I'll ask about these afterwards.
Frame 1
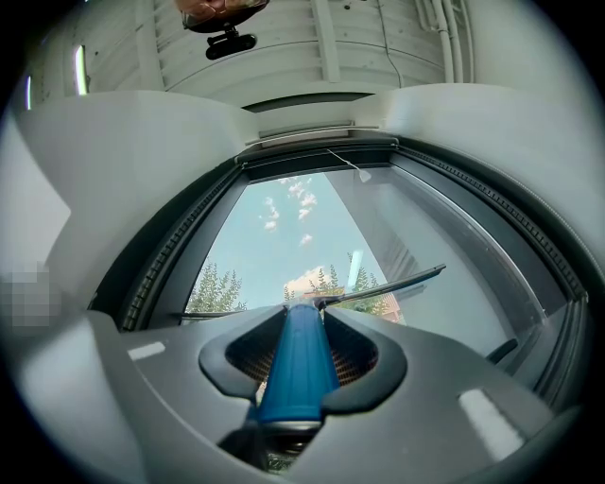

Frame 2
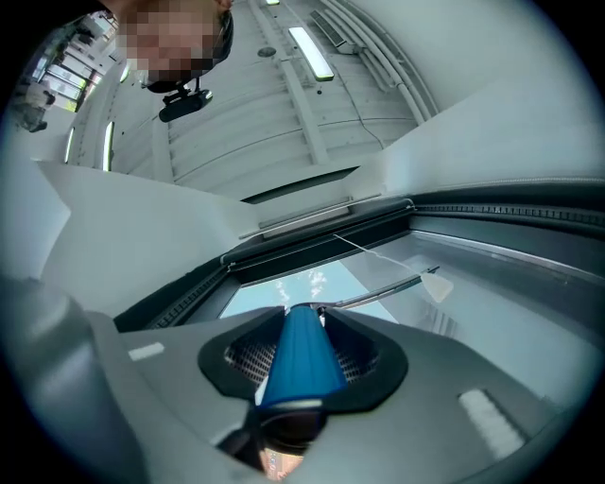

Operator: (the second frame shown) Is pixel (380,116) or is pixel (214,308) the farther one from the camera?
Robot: pixel (380,116)
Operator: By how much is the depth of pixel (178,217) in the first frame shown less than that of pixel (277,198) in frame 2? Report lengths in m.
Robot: 0.886
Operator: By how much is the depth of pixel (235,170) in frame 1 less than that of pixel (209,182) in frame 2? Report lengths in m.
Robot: 0.863
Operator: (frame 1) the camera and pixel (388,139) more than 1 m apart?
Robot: No
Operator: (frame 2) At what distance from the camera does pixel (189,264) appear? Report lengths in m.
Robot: 0.303
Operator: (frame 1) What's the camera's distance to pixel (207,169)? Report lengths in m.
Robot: 0.350
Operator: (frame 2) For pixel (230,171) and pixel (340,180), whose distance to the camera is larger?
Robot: pixel (230,171)
